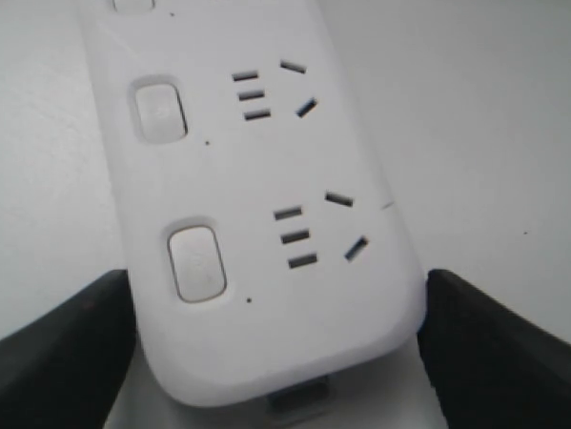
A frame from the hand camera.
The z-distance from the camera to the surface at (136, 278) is 0.099 metres.
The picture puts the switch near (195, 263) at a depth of 0.099 metres.
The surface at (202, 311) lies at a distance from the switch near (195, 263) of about 0.010 metres.
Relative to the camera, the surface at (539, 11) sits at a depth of 0.190 metres.
